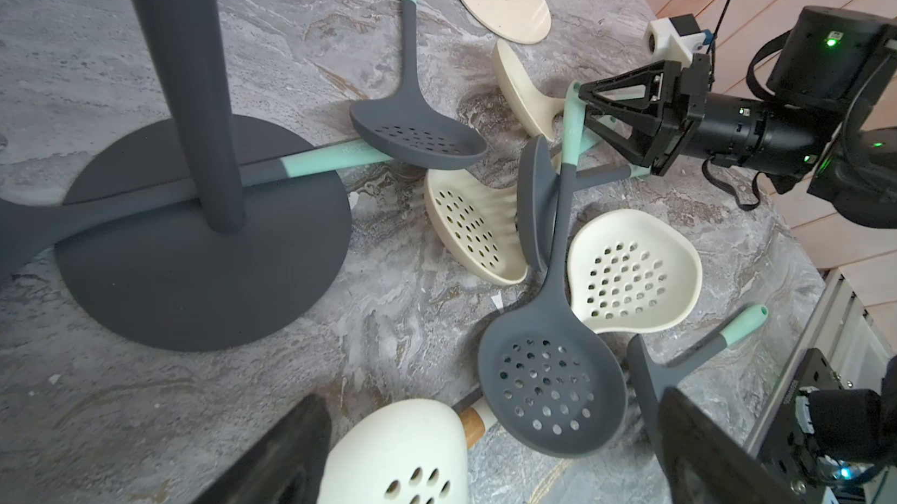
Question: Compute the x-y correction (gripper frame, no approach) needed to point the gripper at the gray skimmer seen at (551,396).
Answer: Right 3.8 cm; down 12.9 cm

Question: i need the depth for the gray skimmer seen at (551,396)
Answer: 24.0 cm

